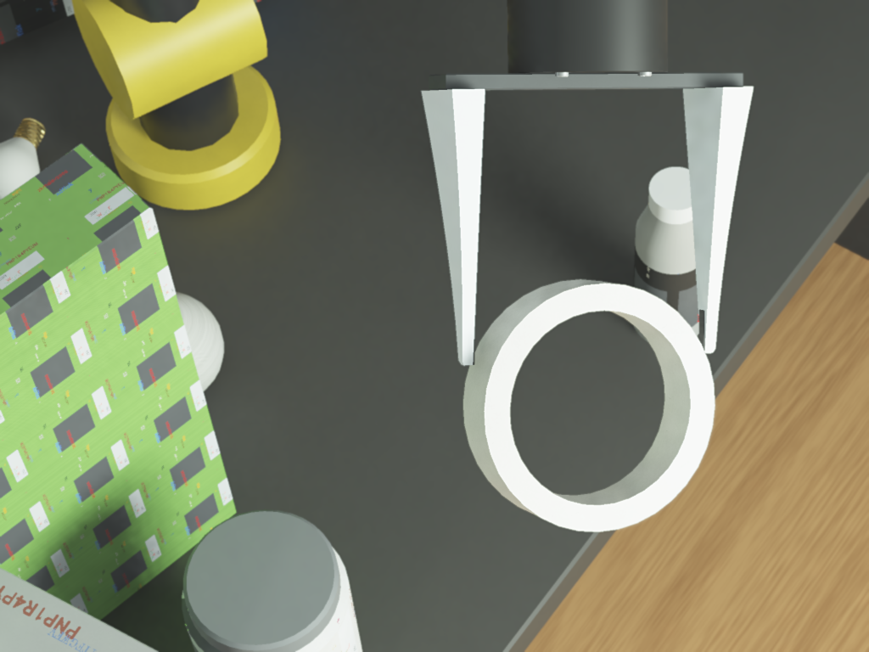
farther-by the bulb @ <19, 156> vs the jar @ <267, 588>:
30 centimeters
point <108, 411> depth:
107 centimeters
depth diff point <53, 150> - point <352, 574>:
18 centimeters
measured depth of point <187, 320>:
123 centimeters
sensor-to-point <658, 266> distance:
121 centimeters
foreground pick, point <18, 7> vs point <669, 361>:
Point <669, 361>
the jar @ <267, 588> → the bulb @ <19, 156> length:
42 centimeters
